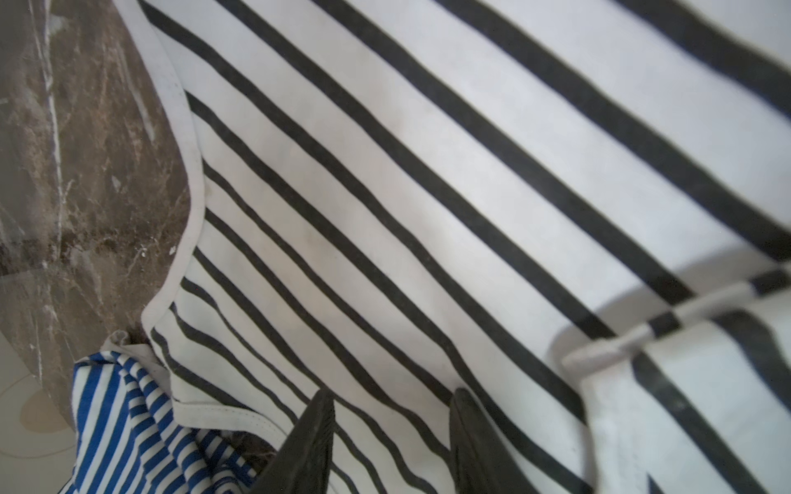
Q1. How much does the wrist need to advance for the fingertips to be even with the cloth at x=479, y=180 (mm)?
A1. 11 mm

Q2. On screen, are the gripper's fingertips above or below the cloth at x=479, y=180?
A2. Below

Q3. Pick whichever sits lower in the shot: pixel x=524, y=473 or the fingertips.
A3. Pixel x=524, y=473

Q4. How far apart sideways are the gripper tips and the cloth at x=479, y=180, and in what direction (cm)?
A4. Right 2.3 cm

